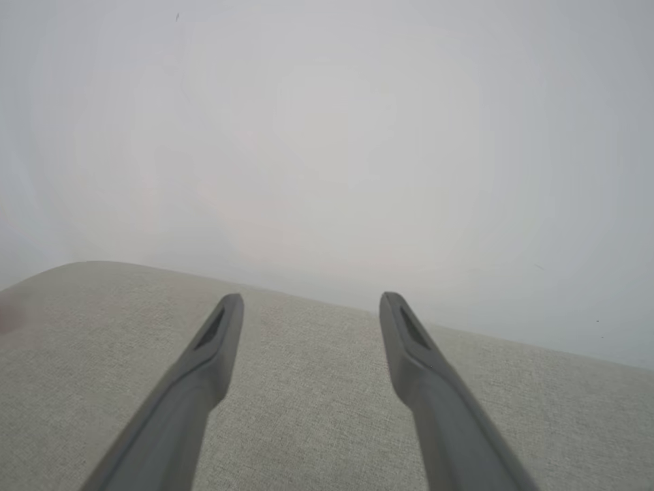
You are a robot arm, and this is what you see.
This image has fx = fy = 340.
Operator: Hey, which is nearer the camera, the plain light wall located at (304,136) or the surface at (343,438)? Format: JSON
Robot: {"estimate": "surface at (343,438)"}
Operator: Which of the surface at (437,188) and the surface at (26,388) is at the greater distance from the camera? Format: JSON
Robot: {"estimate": "surface at (437,188)"}
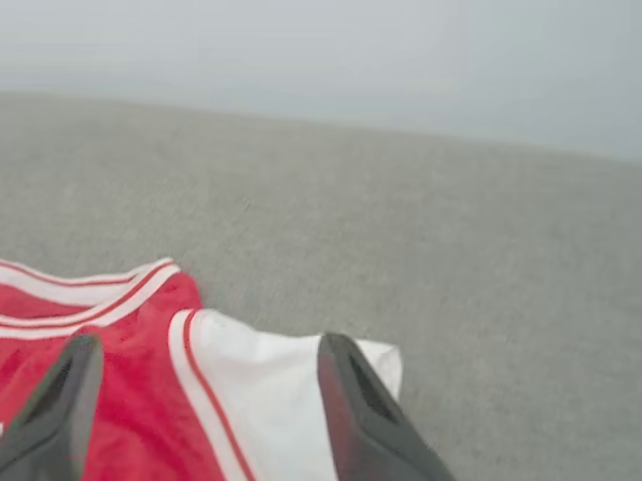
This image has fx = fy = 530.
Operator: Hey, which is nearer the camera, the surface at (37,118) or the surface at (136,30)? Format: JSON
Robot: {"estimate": "surface at (37,118)"}
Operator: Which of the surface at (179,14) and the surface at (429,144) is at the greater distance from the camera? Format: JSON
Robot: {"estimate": "surface at (179,14)"}
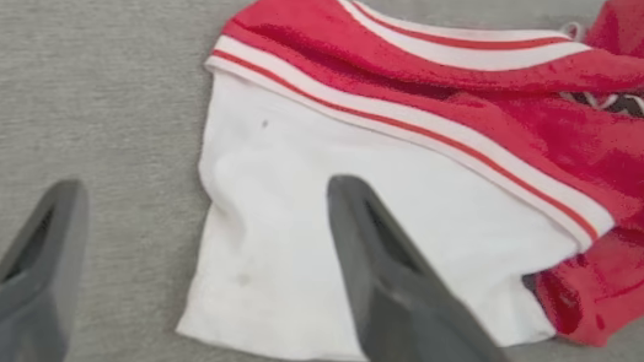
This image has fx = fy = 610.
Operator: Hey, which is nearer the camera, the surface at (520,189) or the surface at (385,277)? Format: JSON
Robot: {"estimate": "surface at (385,277)"}
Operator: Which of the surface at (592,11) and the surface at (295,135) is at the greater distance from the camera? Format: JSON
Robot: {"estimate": "surface at (592,11)"}
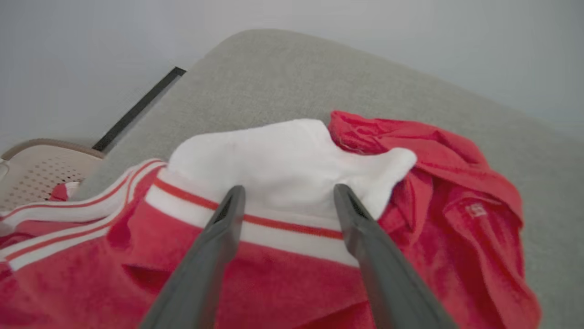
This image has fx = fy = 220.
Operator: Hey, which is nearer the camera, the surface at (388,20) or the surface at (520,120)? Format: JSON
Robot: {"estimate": "surface at (520,120)"}
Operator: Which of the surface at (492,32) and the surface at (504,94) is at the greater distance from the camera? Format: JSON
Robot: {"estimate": "surface at (504,94)"}
